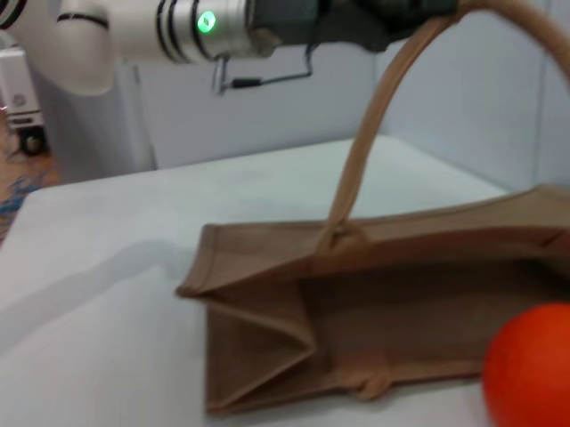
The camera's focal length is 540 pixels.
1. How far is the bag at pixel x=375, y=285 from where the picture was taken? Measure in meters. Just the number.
0.480
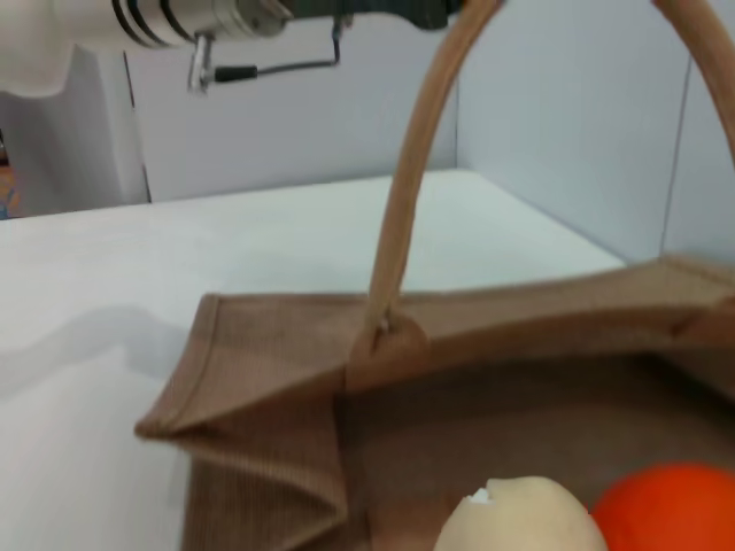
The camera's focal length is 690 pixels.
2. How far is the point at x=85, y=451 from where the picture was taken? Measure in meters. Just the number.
0.402
